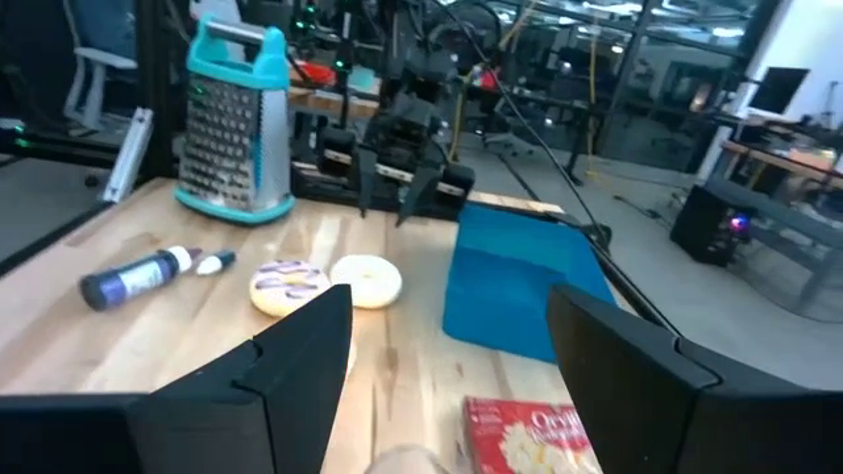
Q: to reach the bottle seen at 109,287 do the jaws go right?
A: No
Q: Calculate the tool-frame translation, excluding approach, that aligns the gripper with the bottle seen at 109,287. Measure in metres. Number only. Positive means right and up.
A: -0.291, -0.126
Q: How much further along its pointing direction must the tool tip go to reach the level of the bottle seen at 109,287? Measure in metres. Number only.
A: 0.246
